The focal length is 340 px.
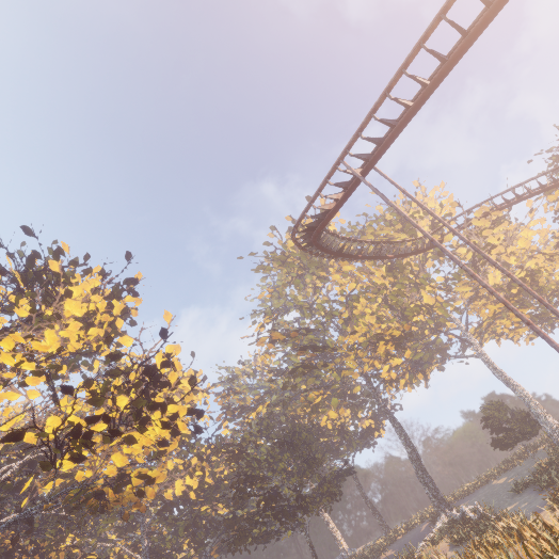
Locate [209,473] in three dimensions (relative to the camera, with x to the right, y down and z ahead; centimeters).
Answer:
(-919, 2572, 4405)

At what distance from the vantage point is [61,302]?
24.3 m

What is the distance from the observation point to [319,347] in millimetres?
34012

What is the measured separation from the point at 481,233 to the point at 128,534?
50.9 m

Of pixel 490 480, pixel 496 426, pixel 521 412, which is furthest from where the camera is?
pixel 490 480

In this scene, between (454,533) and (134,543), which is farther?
(134,543)

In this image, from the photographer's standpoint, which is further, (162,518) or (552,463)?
(162,518)

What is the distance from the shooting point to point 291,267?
4847 centimetres

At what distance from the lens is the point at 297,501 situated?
29.6 meters

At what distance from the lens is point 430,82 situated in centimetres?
1322

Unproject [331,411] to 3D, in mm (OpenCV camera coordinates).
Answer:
(7292, 18535, 46664)

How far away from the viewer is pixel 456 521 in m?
30.5

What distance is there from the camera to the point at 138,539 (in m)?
38.2

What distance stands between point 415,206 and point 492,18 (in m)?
32.0

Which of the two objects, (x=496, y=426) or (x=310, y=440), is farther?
(x=310, y=440)

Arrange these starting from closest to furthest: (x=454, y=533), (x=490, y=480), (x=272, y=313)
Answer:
(x=454, y=533) → (x=490, y=480) → (x=272, y=313)

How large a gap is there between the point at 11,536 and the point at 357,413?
142 feet

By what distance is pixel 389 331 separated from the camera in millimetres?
36729

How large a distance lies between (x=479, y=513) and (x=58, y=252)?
3461 centimetres

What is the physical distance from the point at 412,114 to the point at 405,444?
35.6 meters

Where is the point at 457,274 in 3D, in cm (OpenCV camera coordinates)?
(1841, -40, 3499)

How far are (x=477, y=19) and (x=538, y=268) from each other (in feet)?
101

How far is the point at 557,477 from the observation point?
69.9ft
